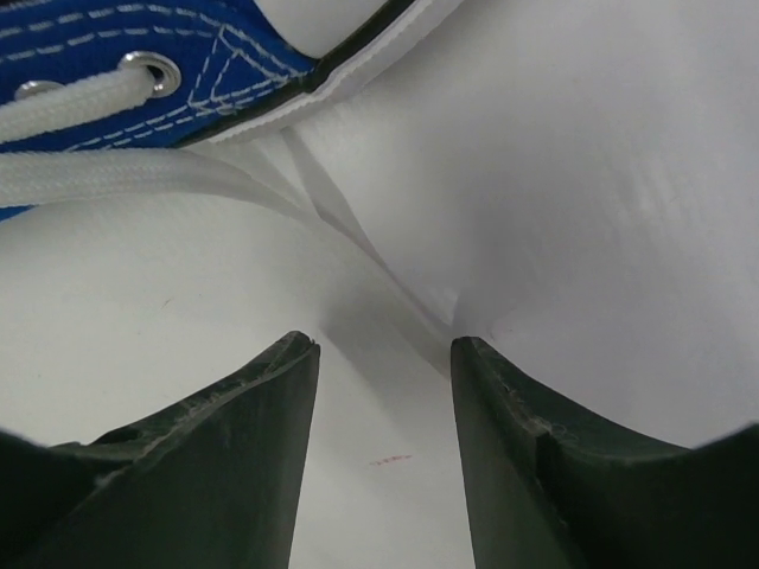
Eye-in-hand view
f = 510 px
How far left or right should I steer the arm to line up with the shoe near x=154, y=74? Give it in cm. Leave out the unit. Positive means left.
3.9
What's the distance from my viewpoint to the shoe near x=154, y=74? Give it in cm. Leave out the unit.
8.9
